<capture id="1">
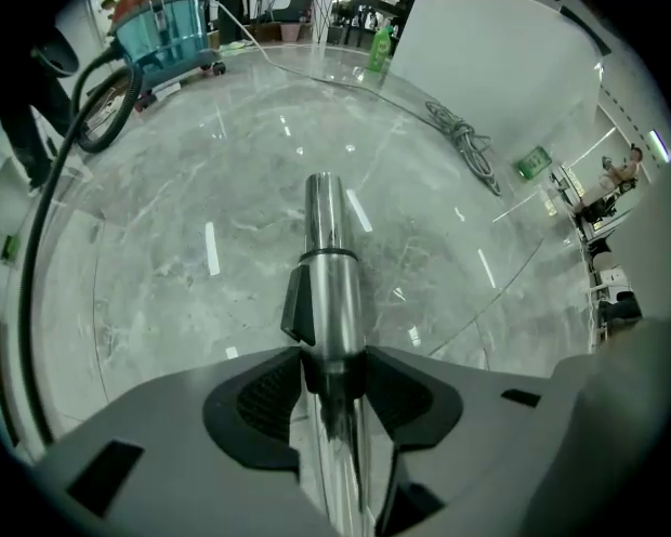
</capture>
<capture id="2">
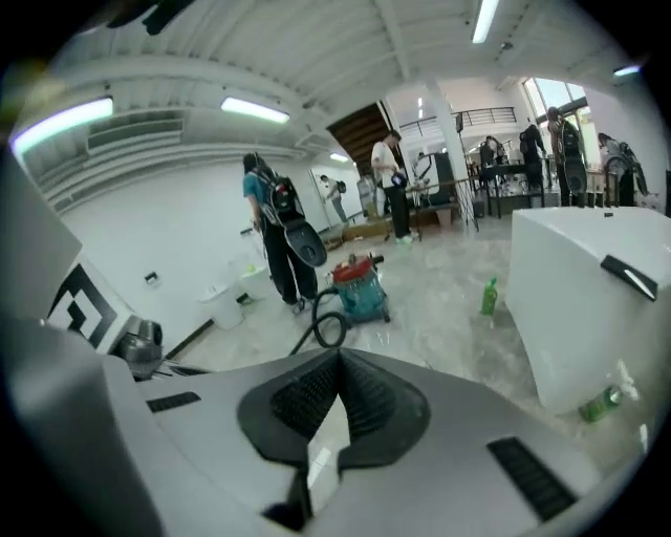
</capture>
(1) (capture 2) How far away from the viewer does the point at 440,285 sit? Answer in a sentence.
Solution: Along the camera's viewing axis, the point at 440,285 is 1166 mm out.
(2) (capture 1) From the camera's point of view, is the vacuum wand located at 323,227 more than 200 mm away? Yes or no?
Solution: No
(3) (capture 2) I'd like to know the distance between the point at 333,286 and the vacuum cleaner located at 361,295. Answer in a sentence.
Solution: distance from the point at 333,286 to the vacuum cleaner located at 361,295 is roughly 235 mm
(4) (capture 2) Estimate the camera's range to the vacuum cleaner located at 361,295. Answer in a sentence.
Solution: Relative to the camera, the vacuum cleaner located at 361,295 sits at a depth of 1021 mm.
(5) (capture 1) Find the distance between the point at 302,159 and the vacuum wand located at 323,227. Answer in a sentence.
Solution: The Euclidean distance from the point at 302,159 to the vacuum wand located at 323,227 measures 129 mm.
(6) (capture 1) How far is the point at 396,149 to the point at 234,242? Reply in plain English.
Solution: Straight-line distance, the point at 396,149 to the point at 234,242: 258 mm.
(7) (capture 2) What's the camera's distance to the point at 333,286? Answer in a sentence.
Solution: The distance between the lens and the point at 333,286 is 1165 mm.
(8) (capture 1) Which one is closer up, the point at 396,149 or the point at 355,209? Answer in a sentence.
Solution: Measured from the camera, the closer of the point at 396,149 and the point at 355,209 is the point at 355,209.
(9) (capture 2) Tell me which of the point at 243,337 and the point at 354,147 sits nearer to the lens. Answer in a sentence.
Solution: Looking at the point at 243,337 and the point at 354,147, what sits nearer the lens is the point at 243,337.
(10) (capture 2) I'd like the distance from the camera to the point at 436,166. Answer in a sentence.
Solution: In camera coordinates, the point at 436,166 has a depth of 2488 mm.
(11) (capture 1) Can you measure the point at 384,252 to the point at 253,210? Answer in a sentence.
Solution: Going straight from the point at 384,252 to the point at 253,210 covers 132 mm.
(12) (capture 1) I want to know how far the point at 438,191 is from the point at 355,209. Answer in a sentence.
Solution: The point at 355,209 lies at a distance from the point at 438,191 of about 142 mm.
